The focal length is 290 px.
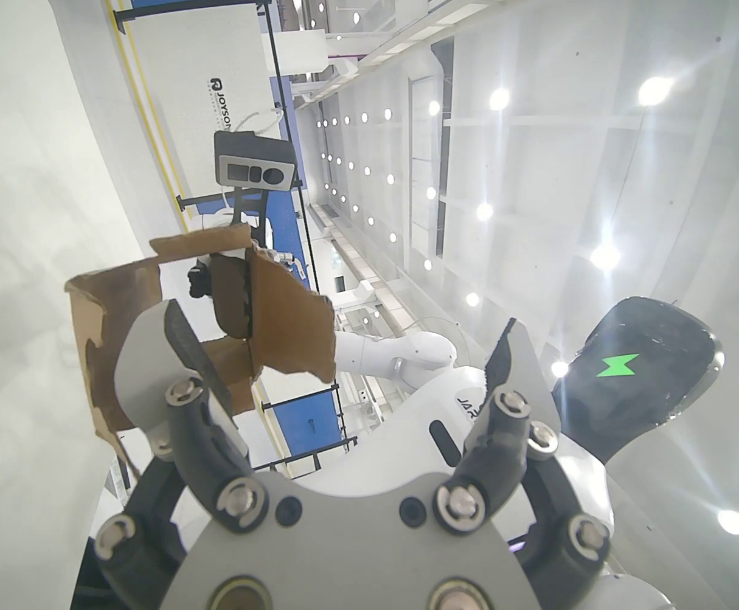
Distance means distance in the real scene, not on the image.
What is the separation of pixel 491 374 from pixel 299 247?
3.127 metres

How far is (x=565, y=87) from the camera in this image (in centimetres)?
350.9

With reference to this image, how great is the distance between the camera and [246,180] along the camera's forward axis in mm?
242

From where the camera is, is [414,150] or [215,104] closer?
[215,104]

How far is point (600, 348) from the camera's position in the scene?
18.12 inches

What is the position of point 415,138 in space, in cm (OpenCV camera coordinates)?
(91.3, -332.9, 580.1)

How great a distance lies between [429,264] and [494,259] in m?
1.660

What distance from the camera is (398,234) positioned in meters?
6.963

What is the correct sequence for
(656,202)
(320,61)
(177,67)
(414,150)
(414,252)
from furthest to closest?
(414,252), (414,150), (320,61), (656,202), (177,67)

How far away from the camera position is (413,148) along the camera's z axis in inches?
233.20

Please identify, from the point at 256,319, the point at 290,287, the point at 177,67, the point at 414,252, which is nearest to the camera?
the point at 290,287

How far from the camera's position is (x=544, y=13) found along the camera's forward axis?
343.7cm

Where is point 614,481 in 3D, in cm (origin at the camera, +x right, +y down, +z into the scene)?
(333.9, 239.8, 383.3)

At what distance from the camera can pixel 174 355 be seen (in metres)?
0.086

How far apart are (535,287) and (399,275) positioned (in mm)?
3396

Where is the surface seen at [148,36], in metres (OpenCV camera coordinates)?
(-1.683, -2.060, 1.961)

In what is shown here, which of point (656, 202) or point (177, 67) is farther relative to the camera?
point (656, 202)

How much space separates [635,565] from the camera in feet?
11.710

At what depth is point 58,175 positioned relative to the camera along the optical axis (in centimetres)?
35.4

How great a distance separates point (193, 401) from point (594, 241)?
4804 millimetres

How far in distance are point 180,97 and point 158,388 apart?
3.127 m

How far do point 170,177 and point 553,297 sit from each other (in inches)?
194.61

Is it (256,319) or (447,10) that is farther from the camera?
(447,10)
